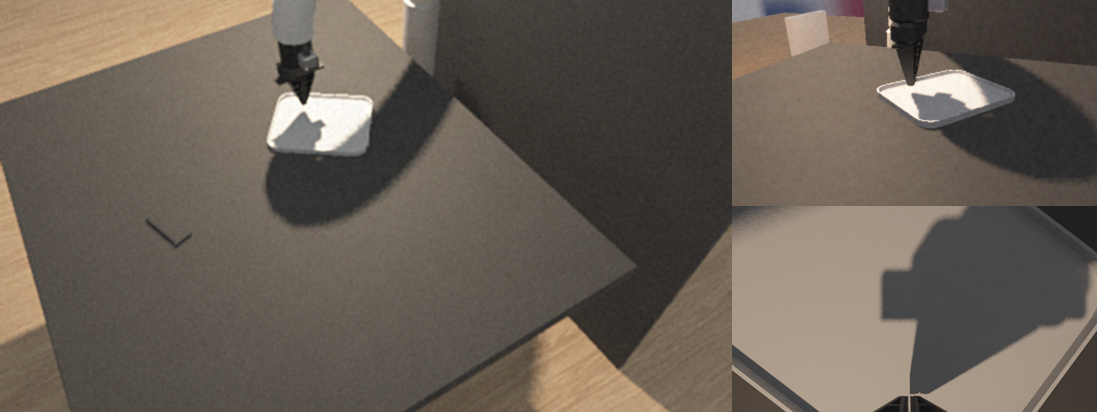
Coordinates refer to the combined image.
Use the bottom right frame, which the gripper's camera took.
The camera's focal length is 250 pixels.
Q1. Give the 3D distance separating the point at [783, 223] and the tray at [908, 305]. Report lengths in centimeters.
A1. roughly 8.3 cm

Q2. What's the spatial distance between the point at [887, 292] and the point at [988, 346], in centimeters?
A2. Straight line: 6.4 cm.

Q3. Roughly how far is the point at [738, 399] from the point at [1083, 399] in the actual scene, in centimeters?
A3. 19.3 cm

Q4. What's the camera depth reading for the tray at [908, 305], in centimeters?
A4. Estimated at 13.7 cm.

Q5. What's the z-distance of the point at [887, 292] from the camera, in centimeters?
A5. Close to 13.7 cm.

